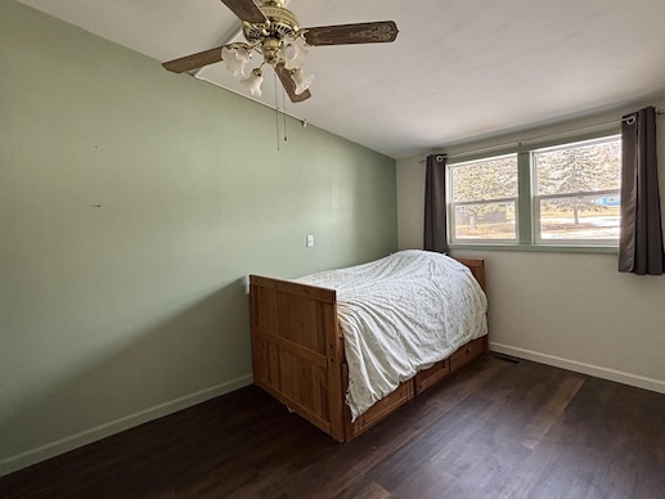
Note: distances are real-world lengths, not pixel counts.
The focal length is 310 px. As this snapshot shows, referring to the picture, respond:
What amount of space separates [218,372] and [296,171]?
6.23ft

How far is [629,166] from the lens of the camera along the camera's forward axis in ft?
7.95

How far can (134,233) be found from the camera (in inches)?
81.6

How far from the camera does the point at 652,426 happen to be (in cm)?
204

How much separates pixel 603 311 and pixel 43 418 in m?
4.04

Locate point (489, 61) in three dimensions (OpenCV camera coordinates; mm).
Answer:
(983, -1193, 1934)

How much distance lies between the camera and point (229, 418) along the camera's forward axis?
2.18 m

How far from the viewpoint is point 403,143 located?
3.47 metres

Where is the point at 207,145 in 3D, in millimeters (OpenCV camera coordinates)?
(-992, -824, 2392)

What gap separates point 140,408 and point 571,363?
11.4 feet

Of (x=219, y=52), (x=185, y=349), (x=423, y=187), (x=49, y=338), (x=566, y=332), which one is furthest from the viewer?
(x=423, y=187)

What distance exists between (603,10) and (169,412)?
3496 mm

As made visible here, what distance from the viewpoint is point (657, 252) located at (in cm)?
232

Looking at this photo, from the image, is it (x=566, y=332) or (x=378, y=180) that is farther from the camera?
(x=378, y=180)

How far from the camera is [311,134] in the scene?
3.12 metres

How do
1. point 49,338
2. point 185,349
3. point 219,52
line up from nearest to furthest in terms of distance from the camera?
point 219,52
point 49,338
point 185,349

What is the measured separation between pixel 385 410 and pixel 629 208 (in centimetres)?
241

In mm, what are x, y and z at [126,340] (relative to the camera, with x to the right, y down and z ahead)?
(-1382, 600, 2058)

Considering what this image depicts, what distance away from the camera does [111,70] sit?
1.95m

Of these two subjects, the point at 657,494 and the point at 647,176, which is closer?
the point at 657,494

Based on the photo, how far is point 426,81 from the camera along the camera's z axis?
222 cm

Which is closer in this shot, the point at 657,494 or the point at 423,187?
the point at 657,494

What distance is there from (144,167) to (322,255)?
5.83 ft
